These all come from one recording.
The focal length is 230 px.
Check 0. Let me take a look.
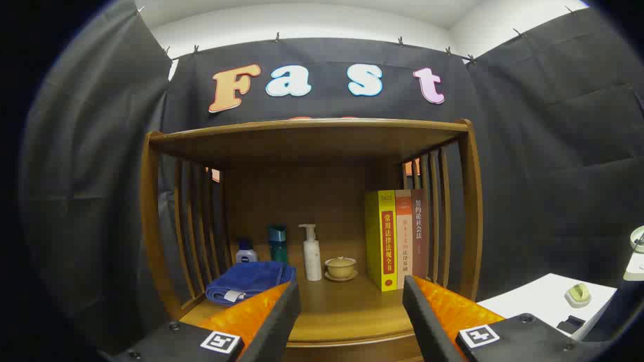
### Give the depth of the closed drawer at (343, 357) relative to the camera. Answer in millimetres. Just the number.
262

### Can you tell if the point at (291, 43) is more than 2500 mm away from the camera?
no

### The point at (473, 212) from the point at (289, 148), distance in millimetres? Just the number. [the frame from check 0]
369

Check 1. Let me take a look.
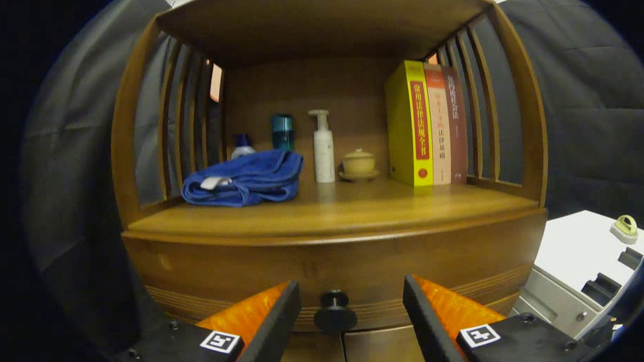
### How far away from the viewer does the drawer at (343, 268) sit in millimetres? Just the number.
199

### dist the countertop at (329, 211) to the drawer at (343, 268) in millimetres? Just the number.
83

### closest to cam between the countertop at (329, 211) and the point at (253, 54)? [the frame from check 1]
countertop at (329, 211)

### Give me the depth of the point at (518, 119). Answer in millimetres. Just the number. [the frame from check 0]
862

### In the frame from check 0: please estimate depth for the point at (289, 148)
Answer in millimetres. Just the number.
461

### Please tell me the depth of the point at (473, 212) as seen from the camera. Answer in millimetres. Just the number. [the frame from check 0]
304

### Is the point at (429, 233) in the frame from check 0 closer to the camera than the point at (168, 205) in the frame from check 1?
no

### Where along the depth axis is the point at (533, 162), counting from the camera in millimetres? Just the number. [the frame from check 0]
784

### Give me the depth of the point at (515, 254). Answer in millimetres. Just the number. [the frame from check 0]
819

